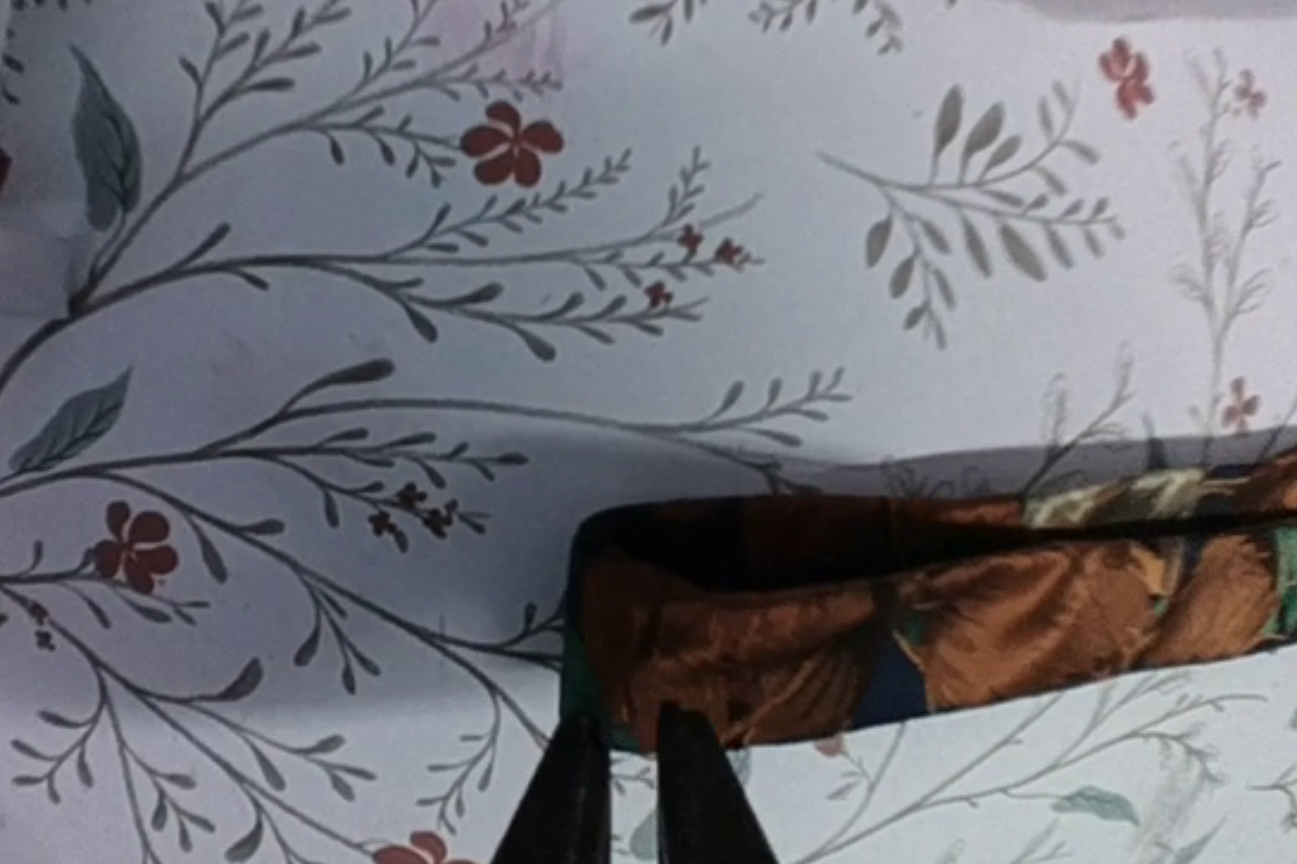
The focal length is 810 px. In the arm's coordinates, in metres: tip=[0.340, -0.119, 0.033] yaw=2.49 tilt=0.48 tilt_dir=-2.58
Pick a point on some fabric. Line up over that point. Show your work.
Fabric: pixel (796, 617)
Where the gripper would land: (626, 717)
Error right in the image ≈ 0.023 m
Error up in the image ≈ 0.013 m
Image right, in the arm's axes = (cos(yaw), sin(yaw)) = (cos(2.49), sin(2.49)) = (-0.795, 0.606)
Image up, in the arm's axes = (-sin(yaw), cos(yaw)) = (-0.606, -0.795)
Move = error right × image right + error up × image up = 0.023 × (-0.795, 0.606) + 0.013 × (-0.606, -0.795) = (-0.026, 0.004) m
Target = tip + move = (0.340, -0.119) + (-0.026, 0.004) = (0.314, -0.115) m
Length of the move = √((-0.026)² + 0.004²) = 0.026 m
Lined up before the move (within 0.02 m)? 0.026 ≥ 0.02, so no
